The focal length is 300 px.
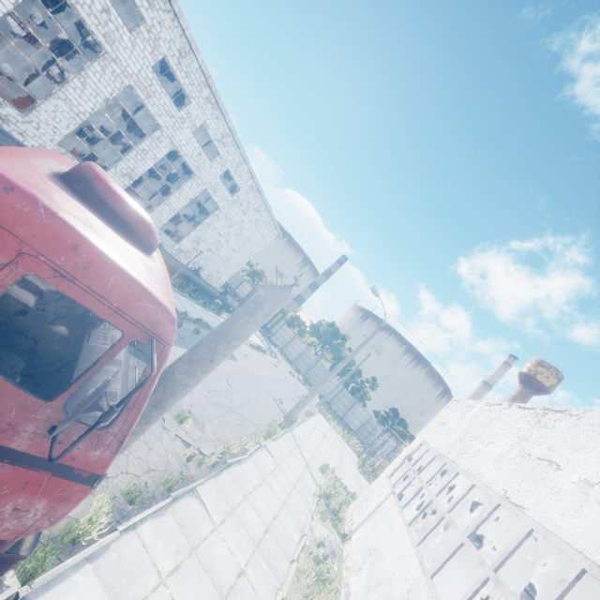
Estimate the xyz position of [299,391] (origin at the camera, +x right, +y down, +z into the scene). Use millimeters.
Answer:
(-52, 10150, 33312)

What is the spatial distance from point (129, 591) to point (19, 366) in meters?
4.12

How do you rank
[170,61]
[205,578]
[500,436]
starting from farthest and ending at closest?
1. [170,61]
2. [500,436]
3. [205,578]

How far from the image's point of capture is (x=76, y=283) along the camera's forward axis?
6.51 ft

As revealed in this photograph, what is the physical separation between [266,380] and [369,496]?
38.1 feet

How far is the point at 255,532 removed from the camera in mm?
7852

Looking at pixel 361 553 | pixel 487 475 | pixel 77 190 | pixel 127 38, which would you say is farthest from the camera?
pixel 127 38

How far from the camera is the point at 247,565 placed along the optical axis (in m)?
6.71

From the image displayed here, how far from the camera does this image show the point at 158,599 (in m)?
4.63

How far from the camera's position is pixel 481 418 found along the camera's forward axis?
11.1m

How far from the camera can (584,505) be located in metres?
4.99

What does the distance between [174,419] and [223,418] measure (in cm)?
309

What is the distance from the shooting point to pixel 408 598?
21.4ft

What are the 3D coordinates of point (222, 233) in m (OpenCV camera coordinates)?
(-7.88, -6.73, 30.55)

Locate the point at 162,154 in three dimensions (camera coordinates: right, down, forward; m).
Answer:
(-9.40, -9.98, 20.53)

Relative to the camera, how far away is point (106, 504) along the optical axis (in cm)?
460

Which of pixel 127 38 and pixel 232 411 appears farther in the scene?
pixel 127 38

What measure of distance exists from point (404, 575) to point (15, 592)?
7731 millimetres

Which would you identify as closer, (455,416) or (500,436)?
(500,436)

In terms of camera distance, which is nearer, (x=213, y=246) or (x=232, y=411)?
(x=232, y=411)

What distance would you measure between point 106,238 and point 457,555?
8.97m

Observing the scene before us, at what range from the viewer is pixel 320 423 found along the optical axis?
2850cm

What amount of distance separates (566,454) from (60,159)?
9.93m
